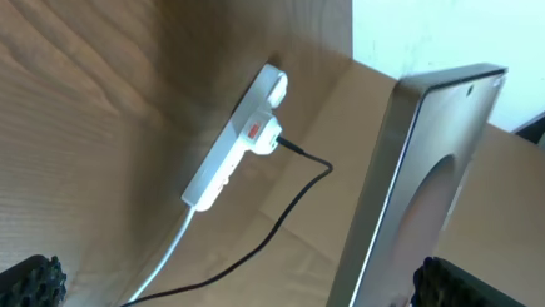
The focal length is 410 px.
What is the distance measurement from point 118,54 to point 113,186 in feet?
0.446

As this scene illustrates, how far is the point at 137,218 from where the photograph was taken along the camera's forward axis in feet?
1.449

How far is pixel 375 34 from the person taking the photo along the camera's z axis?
2.562ft

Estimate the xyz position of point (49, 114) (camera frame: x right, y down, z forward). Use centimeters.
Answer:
(-14.4, -2.5, 25.0)

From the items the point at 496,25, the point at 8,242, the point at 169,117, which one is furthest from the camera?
the point at 496,25

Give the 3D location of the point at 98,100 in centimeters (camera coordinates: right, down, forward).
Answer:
(-12.6, -3.8, 28.4)

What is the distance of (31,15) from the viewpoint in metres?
0.202

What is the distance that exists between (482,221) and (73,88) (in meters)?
0.795

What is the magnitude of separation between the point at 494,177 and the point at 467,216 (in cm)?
9.3

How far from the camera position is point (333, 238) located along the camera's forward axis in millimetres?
867

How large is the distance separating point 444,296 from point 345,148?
2.700 ft

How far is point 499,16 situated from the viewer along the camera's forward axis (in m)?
0.541

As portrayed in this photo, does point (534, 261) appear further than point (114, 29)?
Yes

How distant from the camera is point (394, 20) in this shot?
0.695 m

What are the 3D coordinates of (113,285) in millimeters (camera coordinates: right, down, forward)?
(-191, 157, 478)

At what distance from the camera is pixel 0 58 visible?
0.199 metres

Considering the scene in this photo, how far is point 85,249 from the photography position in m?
0.380

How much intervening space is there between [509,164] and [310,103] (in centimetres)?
40.6

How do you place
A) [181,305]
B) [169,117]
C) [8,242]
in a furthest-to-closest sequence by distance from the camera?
1. [181,305]
2. [169,117]
3. [8,242]

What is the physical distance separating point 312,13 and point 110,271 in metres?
0.423

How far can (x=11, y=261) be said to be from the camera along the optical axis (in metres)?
0.295

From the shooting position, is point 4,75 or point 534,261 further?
point 534,261

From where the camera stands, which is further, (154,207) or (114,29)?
(154,207)
